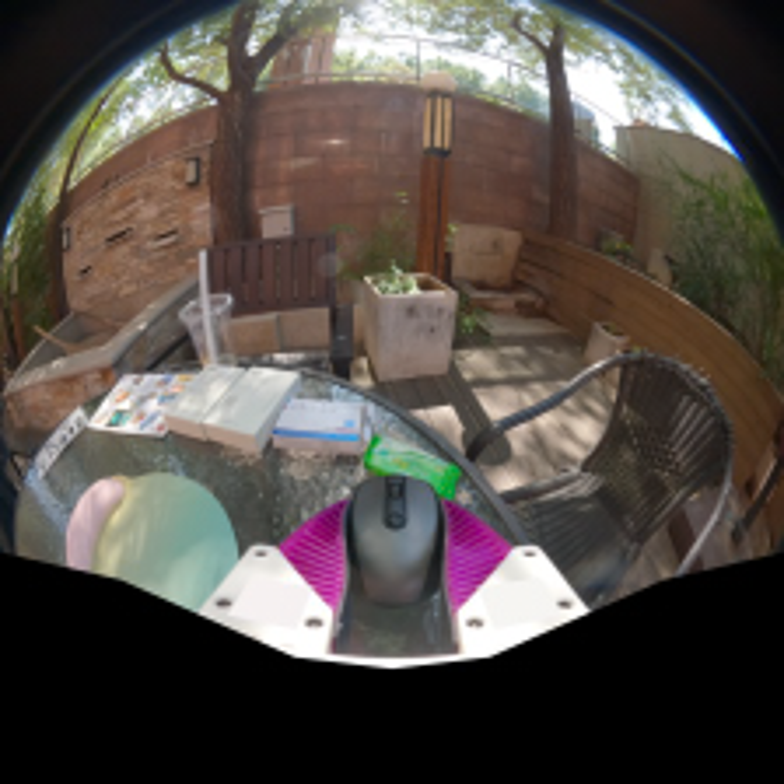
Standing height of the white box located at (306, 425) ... 1.8 cm.
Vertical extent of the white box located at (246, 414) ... 2.8 cm.
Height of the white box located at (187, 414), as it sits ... 3.1 cm.
